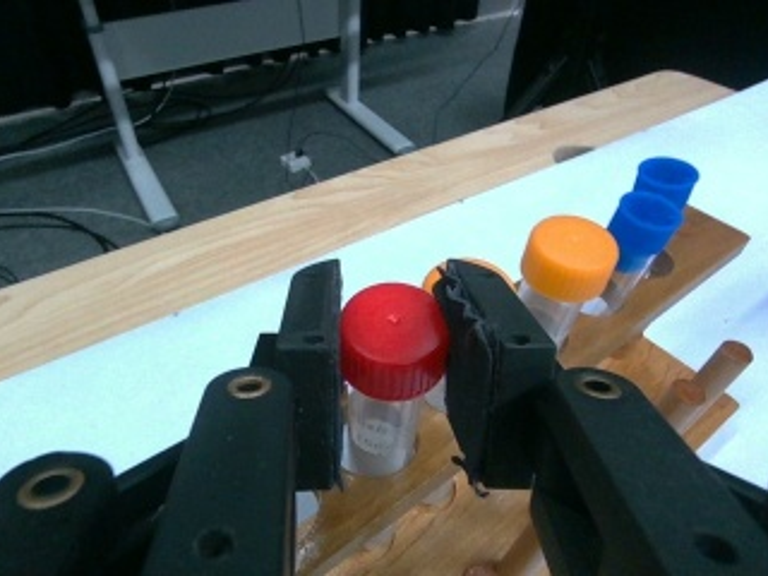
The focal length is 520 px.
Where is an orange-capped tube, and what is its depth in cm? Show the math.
Location: (565, 267)
Endpoints: (526, 244), (594, 297)
Size in the image = sqrt((594 - 526)^2 + (297 - 244)^2) = 86 px
Real size ≈ 2.1 cm
Depth = focal length * real size / size in the image = 520 * 2.1 / 86 = 12.7 cm
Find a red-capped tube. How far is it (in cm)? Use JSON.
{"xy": [380, 426], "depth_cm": 9.7}
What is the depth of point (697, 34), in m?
1.092
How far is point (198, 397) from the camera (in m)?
0.241
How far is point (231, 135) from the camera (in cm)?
170.5
